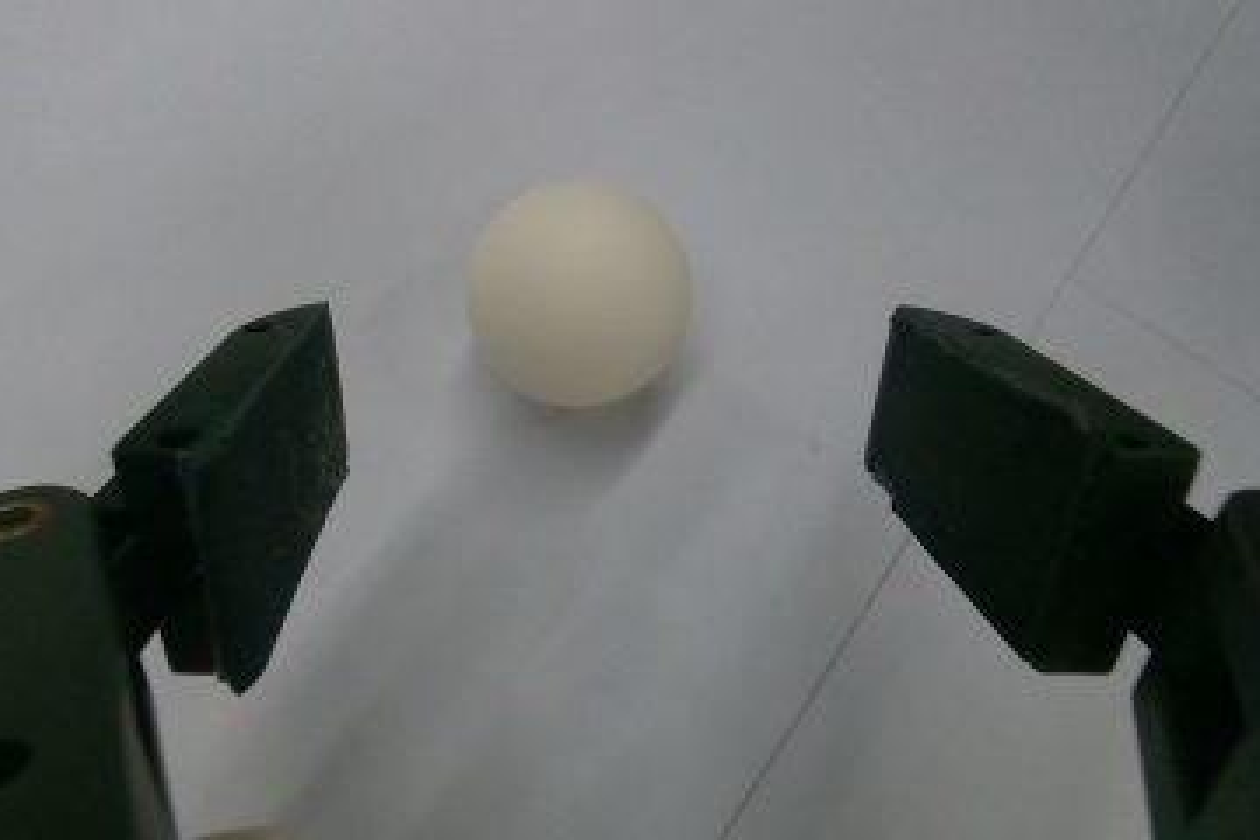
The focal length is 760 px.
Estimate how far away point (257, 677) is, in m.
0.084
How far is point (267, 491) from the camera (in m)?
0.085
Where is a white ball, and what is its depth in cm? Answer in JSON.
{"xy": [579, 292], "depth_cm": 12.0}
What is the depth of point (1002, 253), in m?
0.173
